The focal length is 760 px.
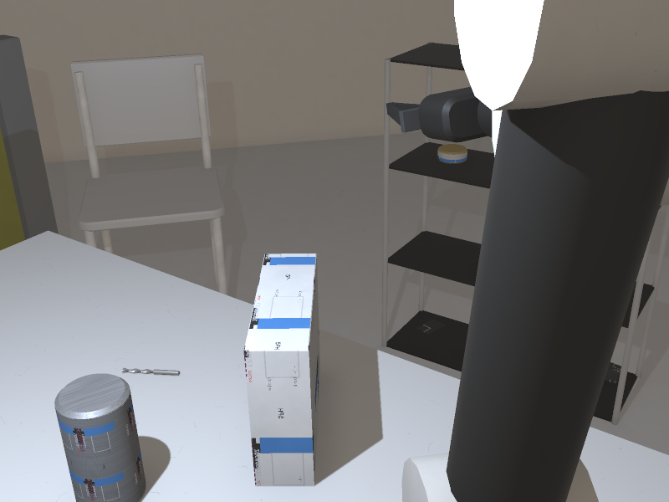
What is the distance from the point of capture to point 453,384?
2.921ft

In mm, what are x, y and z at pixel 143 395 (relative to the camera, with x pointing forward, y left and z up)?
(883, 221, -167)

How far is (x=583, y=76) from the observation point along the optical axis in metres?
0.300

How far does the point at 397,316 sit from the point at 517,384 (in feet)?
7.254

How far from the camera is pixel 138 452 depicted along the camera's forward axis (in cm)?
71.7

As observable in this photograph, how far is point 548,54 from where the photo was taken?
28.6cm

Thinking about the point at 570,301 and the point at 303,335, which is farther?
the point at 303,335

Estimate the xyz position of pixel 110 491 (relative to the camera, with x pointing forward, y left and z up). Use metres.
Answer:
(0.700, 0.205, -0.221)

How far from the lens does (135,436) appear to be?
707 mm

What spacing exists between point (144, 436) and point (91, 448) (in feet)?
0.480

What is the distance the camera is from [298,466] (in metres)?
0.736

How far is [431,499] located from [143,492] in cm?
33.3

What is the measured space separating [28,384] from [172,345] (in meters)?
0.176

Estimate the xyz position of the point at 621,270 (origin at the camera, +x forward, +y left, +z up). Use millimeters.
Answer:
(377, -142, -10)

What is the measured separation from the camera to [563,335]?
398mm

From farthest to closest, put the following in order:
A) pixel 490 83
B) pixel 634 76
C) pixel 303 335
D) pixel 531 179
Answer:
pixel 303 335 > pixel 531 179 > pixel 490 83 > pixel 634 76

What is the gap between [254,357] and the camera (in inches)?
26.79

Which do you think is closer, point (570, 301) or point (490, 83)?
point (490, 83)

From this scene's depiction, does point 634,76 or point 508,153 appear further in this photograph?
point 508,153

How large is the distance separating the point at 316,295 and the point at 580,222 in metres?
0.500

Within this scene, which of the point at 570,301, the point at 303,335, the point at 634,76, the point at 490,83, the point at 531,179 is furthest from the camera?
the point at 303,335

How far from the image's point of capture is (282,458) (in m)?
0.731

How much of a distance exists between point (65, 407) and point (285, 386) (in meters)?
0.193
